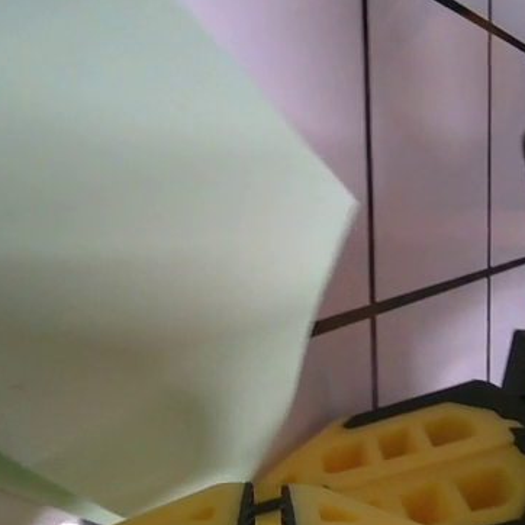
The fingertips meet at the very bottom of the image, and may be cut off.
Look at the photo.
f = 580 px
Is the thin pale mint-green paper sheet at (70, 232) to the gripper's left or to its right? Left.
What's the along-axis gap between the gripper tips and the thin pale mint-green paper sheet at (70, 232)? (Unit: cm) 2.0 cm.
